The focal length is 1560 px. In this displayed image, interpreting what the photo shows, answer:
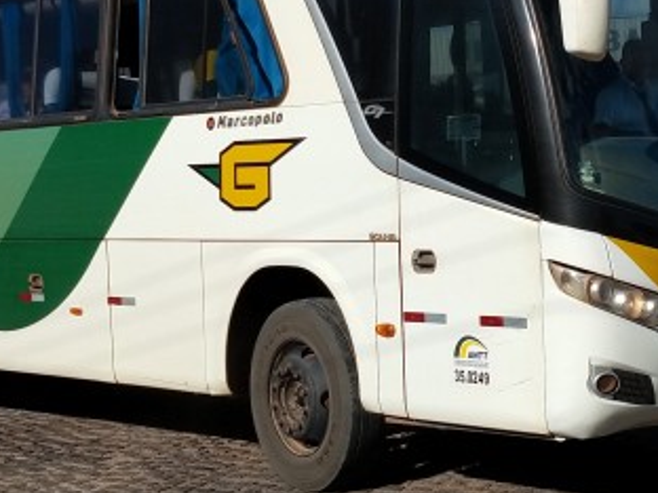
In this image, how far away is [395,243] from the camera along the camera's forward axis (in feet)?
26.9

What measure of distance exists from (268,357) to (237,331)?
1.21 ft

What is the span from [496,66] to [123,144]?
3.03 metres

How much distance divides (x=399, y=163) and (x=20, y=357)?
412cm

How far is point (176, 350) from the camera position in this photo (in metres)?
9.68

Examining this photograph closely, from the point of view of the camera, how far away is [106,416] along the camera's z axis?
1236 cm

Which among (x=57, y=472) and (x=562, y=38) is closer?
(x=562, y=38)

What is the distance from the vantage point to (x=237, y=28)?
358 inches

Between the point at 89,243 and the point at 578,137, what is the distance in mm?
3920

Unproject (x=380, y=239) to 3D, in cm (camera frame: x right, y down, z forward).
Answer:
(27, -4, 827)

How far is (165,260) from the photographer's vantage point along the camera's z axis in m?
9.70

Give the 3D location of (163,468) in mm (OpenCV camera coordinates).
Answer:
(-1036, 1388, 9794)

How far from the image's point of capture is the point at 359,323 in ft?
27.6

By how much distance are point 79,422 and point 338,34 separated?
4.77 meters

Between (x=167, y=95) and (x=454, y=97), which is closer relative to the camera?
(x=454, y=97)

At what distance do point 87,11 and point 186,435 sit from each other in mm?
3083

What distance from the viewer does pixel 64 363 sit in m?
10.7

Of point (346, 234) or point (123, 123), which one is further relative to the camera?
point (123, 123)

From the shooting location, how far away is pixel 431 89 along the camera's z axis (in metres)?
8.14

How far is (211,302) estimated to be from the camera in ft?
30.7

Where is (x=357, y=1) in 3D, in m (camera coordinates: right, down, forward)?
(0.16, -1.34, 8.46)
